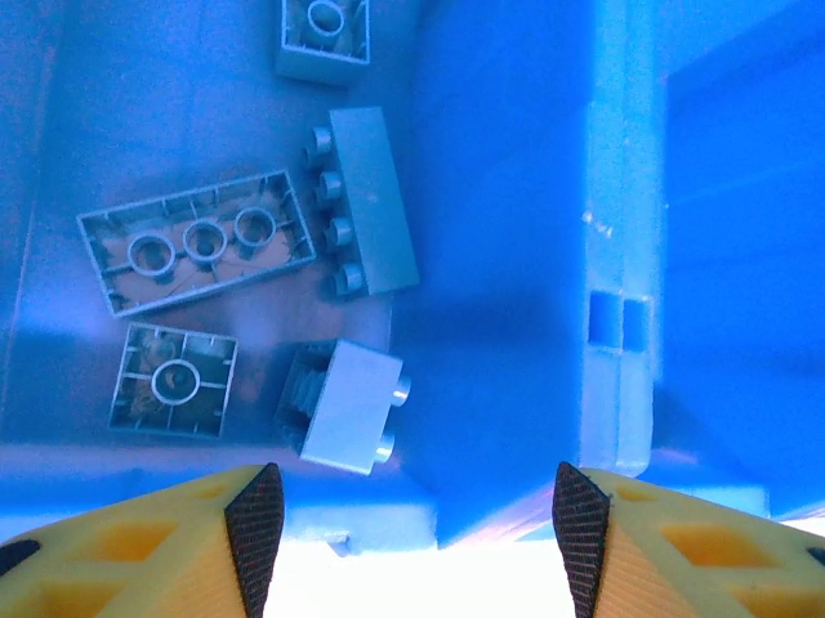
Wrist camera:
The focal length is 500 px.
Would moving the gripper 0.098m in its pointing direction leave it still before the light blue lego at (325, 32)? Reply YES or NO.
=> YES
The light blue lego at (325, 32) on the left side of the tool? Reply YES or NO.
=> YES
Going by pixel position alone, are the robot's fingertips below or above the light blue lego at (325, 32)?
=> below
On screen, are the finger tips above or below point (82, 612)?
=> above
